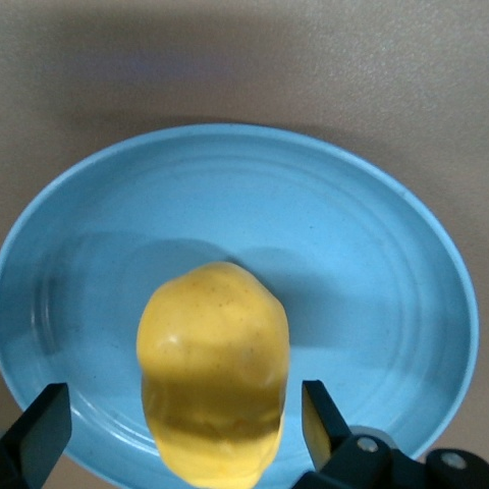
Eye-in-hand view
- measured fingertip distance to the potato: 4.2 cm
